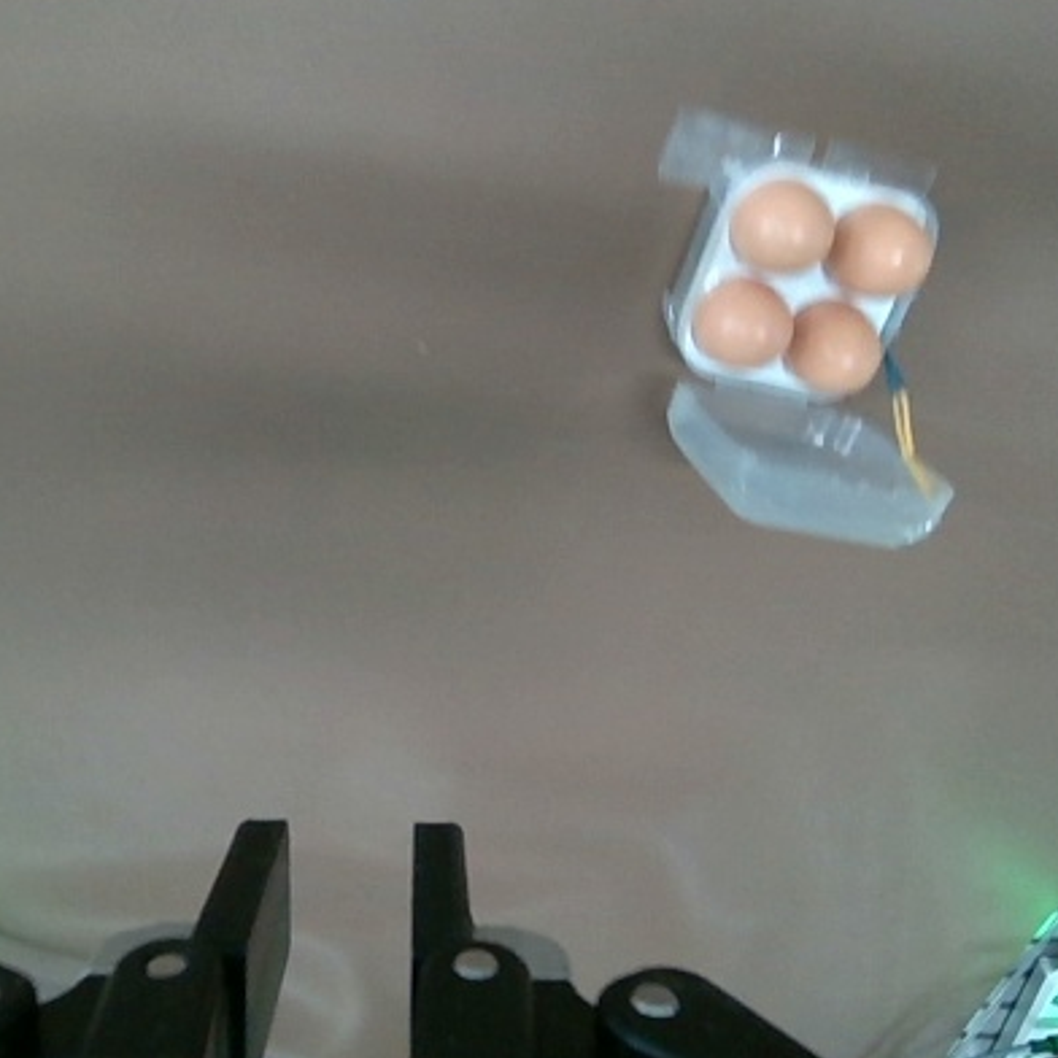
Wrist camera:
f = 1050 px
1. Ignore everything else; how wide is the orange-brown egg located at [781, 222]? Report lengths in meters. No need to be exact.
0.05
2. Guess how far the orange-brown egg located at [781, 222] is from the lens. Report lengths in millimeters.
451
